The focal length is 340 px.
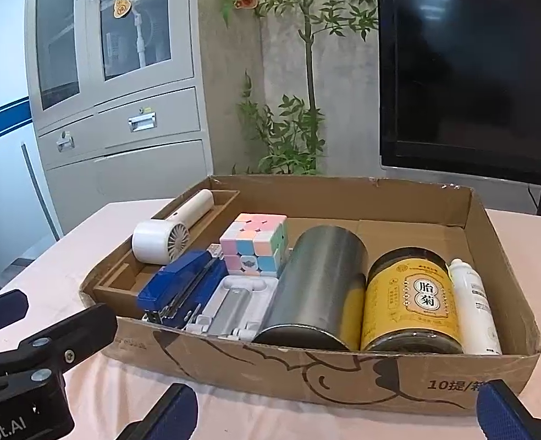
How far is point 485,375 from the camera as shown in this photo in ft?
0.652

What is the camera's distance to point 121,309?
0.362 m

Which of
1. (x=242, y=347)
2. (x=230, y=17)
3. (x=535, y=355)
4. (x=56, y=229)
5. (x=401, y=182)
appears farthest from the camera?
(x=56, y=229)

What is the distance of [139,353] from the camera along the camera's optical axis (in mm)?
320

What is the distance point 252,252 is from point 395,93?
0.653m

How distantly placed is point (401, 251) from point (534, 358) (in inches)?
6.65

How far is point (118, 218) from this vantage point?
782 mm

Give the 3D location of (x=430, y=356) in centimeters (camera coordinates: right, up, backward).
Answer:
(11.3, -9.5, -20.8)

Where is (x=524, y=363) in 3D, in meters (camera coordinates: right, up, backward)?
(0.188, -0.101, -0.184)

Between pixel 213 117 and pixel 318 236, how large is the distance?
2.133ft

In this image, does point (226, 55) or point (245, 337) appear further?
point (226, 55)

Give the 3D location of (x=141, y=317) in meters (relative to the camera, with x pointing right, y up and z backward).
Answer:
(-0.148, -0.101, -0.349)

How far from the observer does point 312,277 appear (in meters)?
0.308

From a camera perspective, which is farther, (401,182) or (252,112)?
(252,112)

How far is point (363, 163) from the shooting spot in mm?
1174

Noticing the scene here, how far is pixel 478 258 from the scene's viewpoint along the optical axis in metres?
0.406

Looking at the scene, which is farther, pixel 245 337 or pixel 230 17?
pixel 230 17

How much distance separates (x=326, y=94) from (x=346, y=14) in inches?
11.68

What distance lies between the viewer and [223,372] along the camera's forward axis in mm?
285

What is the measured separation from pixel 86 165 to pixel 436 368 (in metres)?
1.244

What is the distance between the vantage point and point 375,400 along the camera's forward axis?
0.244m

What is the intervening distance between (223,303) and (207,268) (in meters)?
0.068

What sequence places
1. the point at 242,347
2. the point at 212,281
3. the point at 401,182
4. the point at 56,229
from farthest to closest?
the point at 56,229, the point at 401,182, the point at 212,281, the point at 242,347
